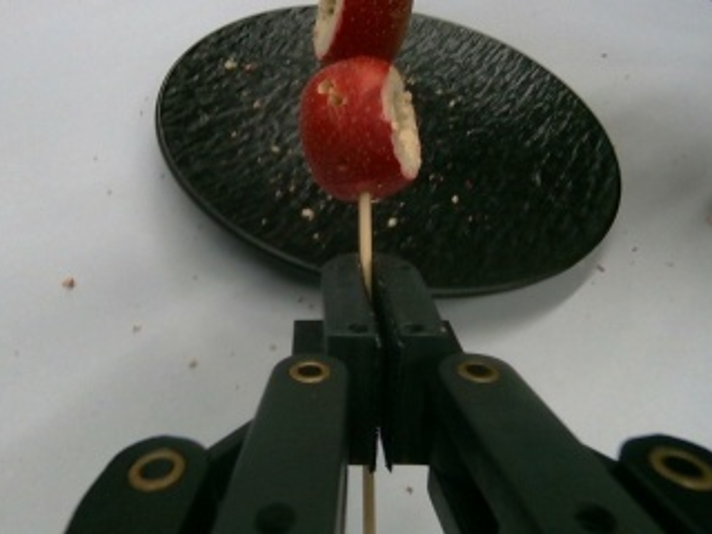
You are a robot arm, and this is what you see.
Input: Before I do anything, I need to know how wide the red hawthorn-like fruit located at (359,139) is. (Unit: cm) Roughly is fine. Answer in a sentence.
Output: Measured across, the red hawthorn-like fruit located at (359,139) comes to 2 centimetres.
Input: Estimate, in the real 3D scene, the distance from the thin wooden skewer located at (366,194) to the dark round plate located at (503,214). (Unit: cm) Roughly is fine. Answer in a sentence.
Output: The distance separating the thin wooden skewer located at (366,194) and the dark round plate located at (503,214) is roughly 12 centimetres.
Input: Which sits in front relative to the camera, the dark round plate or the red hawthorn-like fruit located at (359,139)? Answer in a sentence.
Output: In this photo, of the dark round plate and the red hawthorn-like fruit located at (359,139), the one closer to the camera is the red hawthorn-like fruit.
